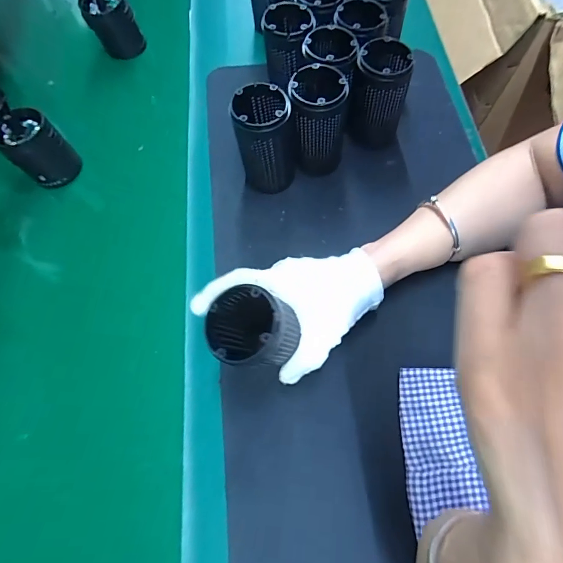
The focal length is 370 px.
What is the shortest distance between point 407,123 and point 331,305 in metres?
0.26

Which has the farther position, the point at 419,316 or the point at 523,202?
the point at 419,316

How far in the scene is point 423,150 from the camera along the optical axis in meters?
0.41

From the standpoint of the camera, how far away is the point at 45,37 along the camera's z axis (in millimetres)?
1192

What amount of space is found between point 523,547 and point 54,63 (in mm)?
1611

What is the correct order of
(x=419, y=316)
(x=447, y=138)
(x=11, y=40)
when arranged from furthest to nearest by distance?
(x=11, y=40), (x=447, y=138), (x=419, y=316)

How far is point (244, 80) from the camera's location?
481mm

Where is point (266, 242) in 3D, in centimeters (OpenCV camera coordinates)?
(-1.3, -4.1, 38.7)

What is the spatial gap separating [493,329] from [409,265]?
0.760ft

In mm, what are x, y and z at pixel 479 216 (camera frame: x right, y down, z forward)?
(178, -58, 315)

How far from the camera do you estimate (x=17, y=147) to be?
39.6 cm

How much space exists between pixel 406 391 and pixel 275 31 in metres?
0.36

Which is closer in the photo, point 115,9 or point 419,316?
point 419,316

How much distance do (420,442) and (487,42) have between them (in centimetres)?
49.6

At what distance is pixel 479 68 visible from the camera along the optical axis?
464 mm

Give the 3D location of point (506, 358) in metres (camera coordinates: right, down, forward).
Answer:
(0.054, 0.018, 0.085)

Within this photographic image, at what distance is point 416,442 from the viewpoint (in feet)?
0.99

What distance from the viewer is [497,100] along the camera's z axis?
0.52 meters

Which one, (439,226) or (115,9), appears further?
(115,9)

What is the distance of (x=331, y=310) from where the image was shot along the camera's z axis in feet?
1.02

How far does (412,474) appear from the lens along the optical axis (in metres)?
0.30

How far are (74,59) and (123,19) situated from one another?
1.01m

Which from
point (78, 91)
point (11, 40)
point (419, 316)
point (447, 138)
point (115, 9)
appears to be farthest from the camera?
point (78, 91)
